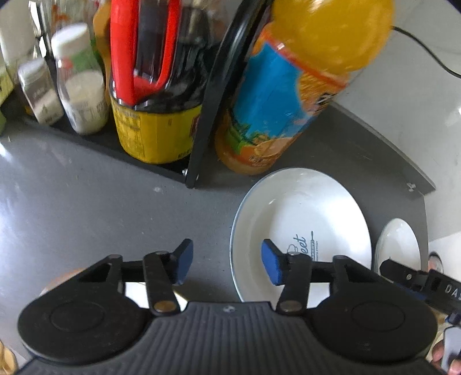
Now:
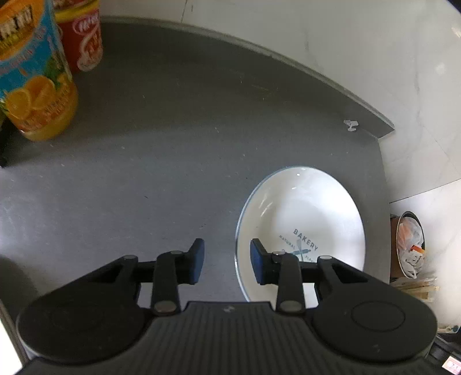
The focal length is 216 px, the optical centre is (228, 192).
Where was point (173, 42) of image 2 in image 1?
[327, 115]
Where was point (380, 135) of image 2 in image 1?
[425, 192]
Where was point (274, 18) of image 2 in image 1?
[392, 115]
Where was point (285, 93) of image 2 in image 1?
[380, 163]
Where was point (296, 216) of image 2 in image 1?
[390, 248]
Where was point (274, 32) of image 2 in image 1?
[387, 123]
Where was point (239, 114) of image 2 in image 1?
[363, 179]
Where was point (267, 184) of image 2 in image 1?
[386, 229]
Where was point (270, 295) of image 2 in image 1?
hidden
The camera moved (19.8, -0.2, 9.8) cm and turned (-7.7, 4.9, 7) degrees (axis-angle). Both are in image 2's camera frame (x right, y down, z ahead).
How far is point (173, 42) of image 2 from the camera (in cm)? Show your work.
In image 1: (327, 115)
Lens distortion: too large to triangulate
Depth ~ 22.7 cm
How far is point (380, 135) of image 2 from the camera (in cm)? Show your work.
In image 1: (425, 192)
Lens distortion: too large to triangulate
Depth ~ 35.0 cm
